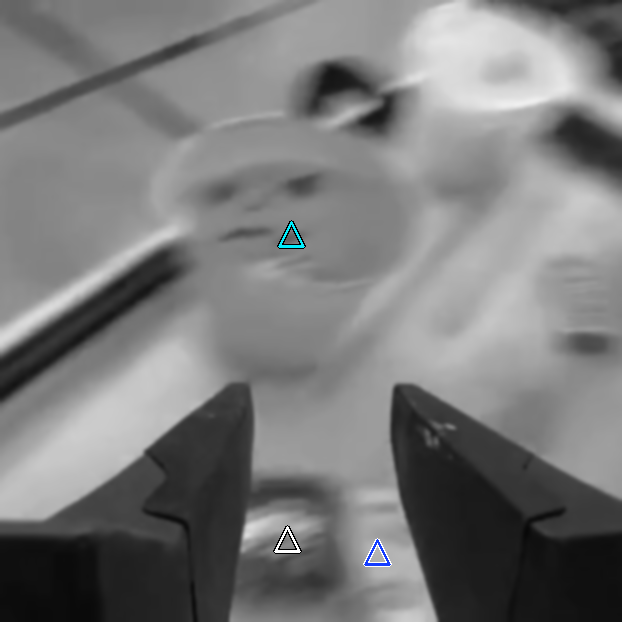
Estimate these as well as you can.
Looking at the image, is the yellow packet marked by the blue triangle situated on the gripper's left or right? right
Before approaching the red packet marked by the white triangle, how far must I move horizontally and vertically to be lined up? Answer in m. 0.005 m to the left and 0.163 m down
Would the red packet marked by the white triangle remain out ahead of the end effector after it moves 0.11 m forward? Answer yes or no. yes
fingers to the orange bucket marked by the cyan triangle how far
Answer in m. 0.324 m
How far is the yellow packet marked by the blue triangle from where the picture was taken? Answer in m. 0.310 m
